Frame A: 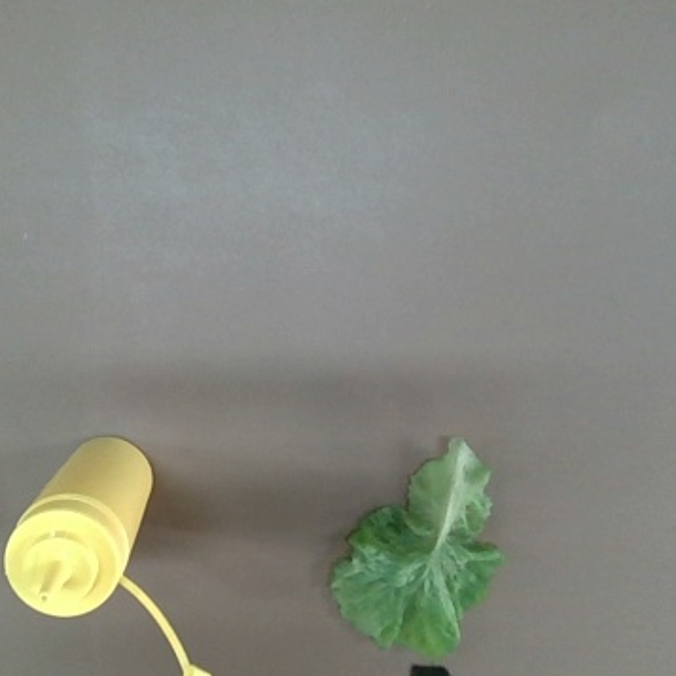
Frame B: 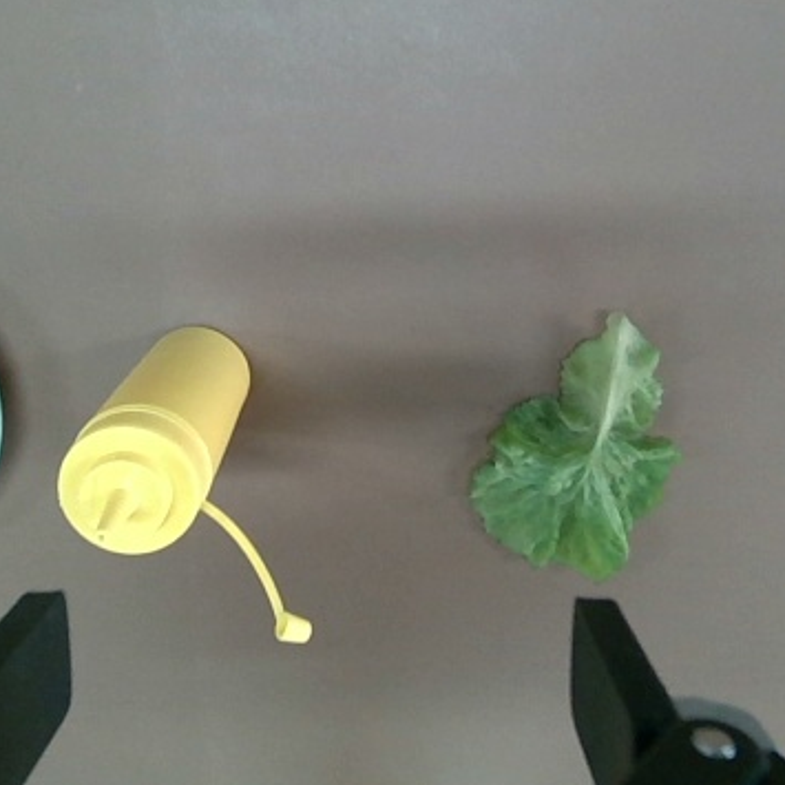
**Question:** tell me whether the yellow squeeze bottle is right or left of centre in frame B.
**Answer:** left

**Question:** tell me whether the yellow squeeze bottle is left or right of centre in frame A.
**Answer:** left

